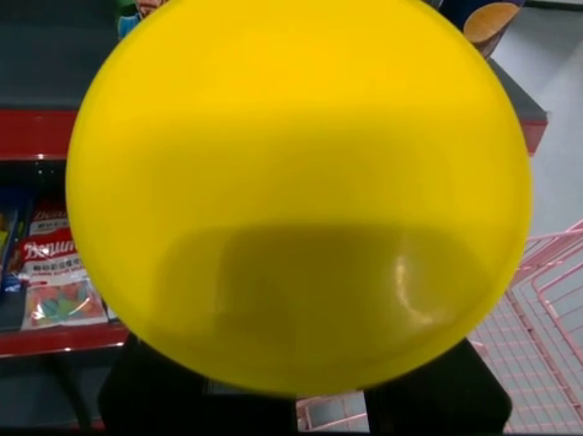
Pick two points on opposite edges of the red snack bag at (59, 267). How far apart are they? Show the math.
Actual size ≈ 16.6 cm
Edges: (56, 230), (64, 324)
Size in the image = √((64 - 56)² + (324 - 230)²) = 94 px
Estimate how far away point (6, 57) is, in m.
0.369
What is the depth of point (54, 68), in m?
0.369
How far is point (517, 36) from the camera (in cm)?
247.9
